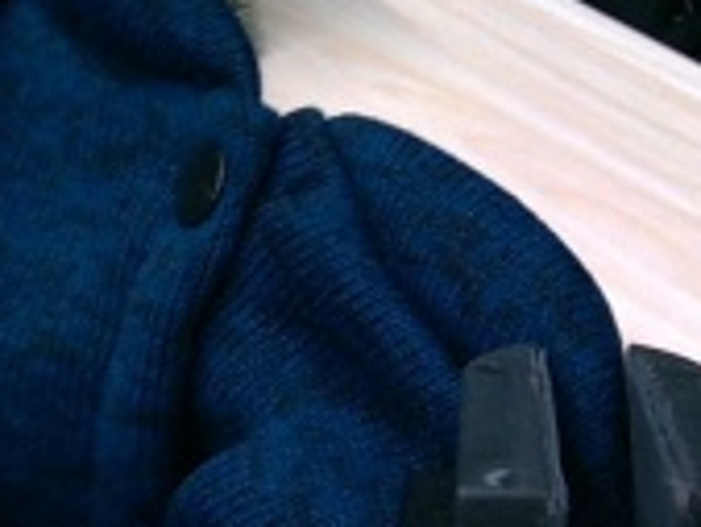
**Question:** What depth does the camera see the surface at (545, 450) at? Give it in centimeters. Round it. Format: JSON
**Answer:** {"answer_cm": 8}

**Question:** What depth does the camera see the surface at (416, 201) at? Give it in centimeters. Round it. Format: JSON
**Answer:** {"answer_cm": 11}

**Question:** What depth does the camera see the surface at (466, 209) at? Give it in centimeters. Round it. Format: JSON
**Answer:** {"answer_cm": 11}

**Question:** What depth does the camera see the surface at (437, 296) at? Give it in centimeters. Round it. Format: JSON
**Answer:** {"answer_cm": 11}

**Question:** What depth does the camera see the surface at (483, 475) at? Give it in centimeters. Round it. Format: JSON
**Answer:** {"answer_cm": 7}

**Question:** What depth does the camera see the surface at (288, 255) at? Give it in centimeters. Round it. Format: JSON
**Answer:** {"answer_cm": 11}

